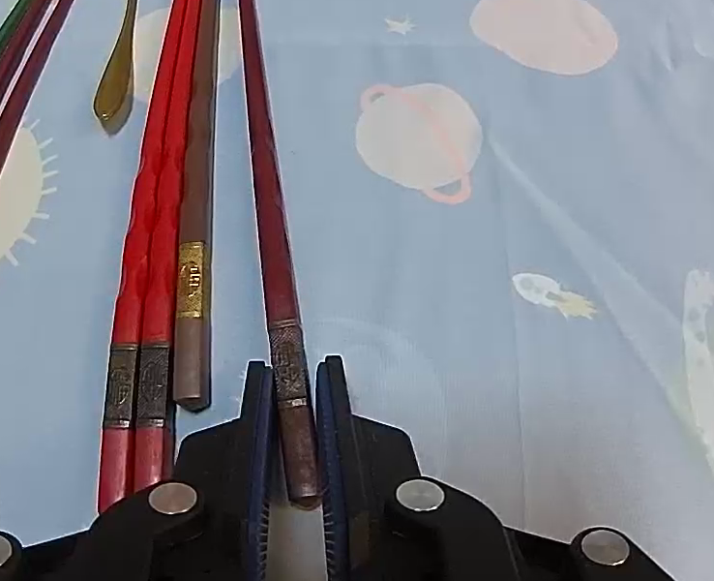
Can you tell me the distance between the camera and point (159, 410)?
12.2 centimetres

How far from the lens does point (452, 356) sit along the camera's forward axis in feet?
0.42

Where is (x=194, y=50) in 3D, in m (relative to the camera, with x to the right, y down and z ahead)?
(-0.050, -0.075, 0.174)

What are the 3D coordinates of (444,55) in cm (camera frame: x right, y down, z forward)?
(2.8, -7.0, 17.1)

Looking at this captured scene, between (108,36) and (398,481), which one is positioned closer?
(398,481)

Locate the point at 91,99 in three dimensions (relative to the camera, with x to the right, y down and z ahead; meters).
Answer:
(-0.084, -0.060, 0.171)

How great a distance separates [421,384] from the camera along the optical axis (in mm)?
127

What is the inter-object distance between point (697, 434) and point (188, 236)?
0.422ft

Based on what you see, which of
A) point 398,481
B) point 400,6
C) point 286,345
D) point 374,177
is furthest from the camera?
point 400,6

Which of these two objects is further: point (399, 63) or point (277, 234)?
point (399, 63)

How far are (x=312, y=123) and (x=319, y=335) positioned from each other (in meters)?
0.06

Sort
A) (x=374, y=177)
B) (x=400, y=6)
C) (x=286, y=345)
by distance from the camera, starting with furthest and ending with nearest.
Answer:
(x=400, y=6), (x=374, y=177), (x=286, y=345)

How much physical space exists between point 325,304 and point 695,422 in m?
0.09

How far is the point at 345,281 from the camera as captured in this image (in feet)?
0.46

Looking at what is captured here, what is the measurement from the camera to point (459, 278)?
138 millimetres

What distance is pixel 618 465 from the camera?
0.12 meters

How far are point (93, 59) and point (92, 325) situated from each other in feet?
0.33

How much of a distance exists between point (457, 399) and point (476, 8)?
0.13 meters

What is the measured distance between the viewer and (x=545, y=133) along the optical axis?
156 mm

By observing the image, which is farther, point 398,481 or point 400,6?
point 400,6

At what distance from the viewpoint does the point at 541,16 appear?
178 mm

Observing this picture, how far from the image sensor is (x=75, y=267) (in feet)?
0.47

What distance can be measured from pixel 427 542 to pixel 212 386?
71mm
